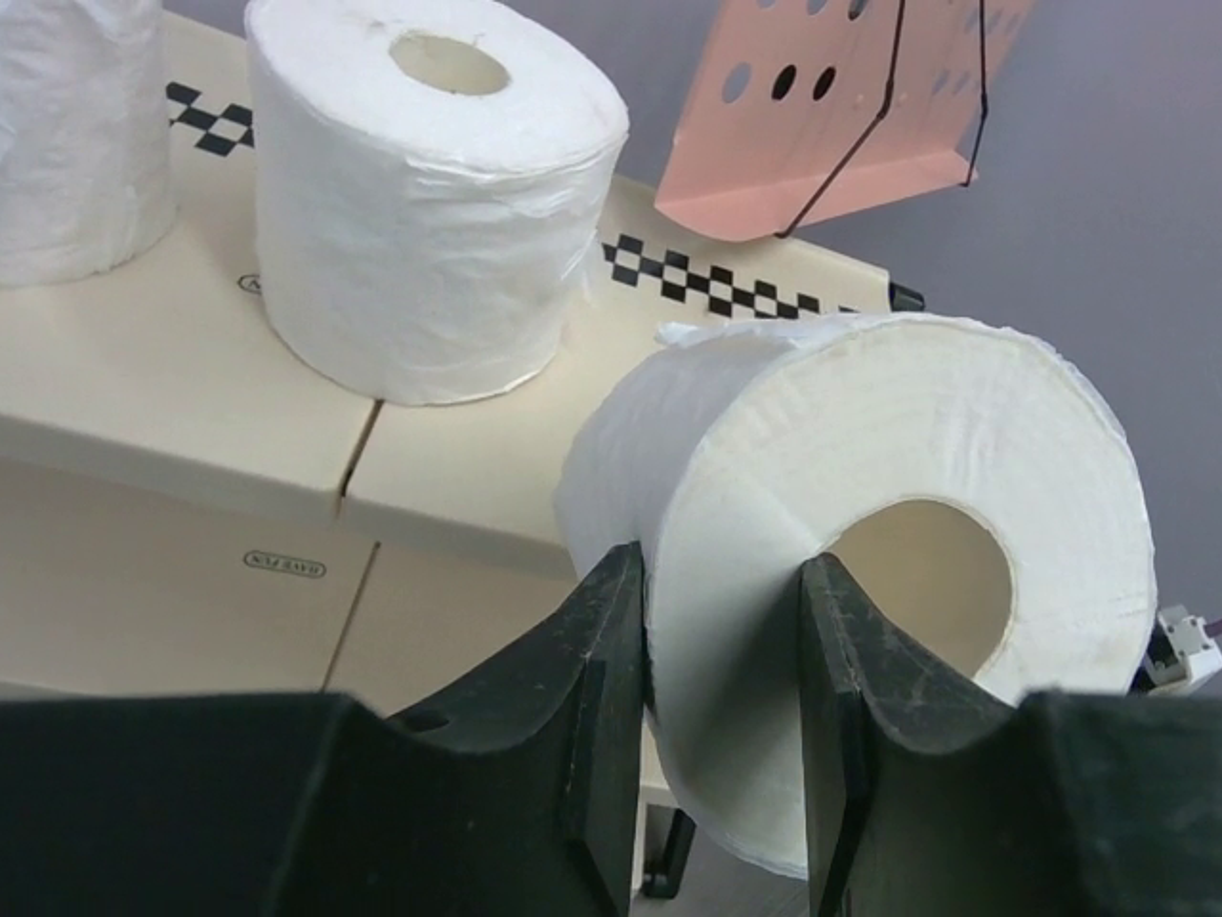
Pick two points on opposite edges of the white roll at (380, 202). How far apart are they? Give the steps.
Real span: about 10.9 cm
Endpoints: (258, 202), (602, 202)
Span in pixels = 602 - 258 = 344 px
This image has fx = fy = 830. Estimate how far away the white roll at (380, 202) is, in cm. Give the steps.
Depth = focal length * real span / span in pixels = 830 * 10.9 / 344 = 26.3 cm
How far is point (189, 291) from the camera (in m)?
0.30
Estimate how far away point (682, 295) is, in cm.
40.6
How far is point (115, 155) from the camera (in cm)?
26.4
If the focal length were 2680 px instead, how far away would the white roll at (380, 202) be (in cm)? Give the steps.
Depth = focal length * real span / span in pixels = 2680 * 10.9 / 344 = 84.9 cm
